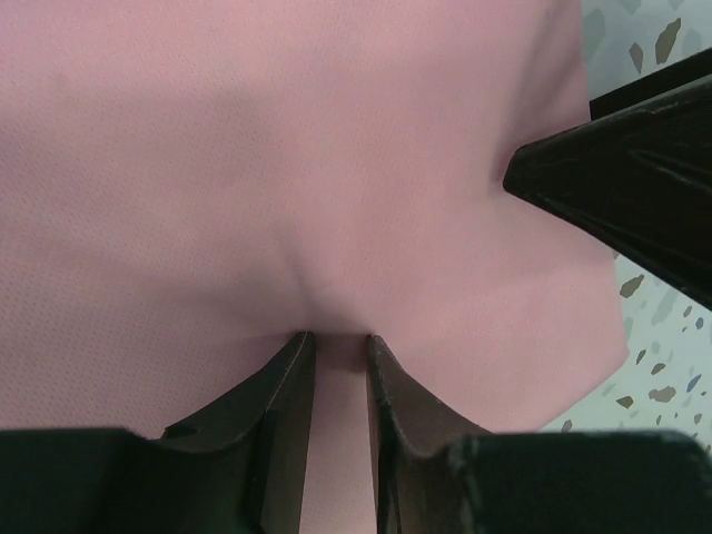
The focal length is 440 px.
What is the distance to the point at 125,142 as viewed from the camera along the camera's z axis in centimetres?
11.0

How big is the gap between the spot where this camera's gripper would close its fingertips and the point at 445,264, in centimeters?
5.0

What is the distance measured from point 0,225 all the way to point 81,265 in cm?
1.9

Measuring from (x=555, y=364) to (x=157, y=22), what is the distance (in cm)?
20.8

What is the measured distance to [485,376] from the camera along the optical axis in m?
0.188

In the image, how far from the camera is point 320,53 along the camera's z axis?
0.412 ft

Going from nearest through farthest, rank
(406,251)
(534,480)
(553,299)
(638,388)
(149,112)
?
(534,480), (149,112), (406,251), (553,299), (638,388)

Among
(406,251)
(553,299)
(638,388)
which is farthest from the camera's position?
(638,388)

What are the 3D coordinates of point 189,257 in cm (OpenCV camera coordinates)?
(-4.9, -0.4, 12.3)

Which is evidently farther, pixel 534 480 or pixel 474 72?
pixel 474 72

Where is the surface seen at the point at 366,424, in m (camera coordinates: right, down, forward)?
(0.001, 0.059, 0.166)

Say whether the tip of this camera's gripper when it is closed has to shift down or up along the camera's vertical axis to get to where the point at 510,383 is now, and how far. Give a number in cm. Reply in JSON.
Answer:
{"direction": "down", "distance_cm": 2.7}

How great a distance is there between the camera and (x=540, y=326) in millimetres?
197

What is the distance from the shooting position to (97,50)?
10.3 cm

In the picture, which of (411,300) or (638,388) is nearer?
(411,300)

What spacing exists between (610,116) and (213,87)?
105 mm

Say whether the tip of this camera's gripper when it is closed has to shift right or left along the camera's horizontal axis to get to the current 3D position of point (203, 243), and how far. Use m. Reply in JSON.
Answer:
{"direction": "left", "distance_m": 0.038}

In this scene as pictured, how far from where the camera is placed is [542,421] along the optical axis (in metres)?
0.216

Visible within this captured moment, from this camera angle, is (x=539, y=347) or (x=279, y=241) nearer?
(x=279, y=241)

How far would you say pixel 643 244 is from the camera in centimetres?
11.7

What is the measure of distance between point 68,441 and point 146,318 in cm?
9.7

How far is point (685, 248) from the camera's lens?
11.1 cm

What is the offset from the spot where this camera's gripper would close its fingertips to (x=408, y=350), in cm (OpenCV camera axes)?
(2.6, 0.6, 1.8)

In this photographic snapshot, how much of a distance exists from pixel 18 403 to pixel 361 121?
12.3cm

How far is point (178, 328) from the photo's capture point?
0.127 metres

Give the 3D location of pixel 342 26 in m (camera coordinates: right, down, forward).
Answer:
(-0.006, -0.072, 0.126)

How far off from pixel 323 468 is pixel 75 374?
90 millimetres
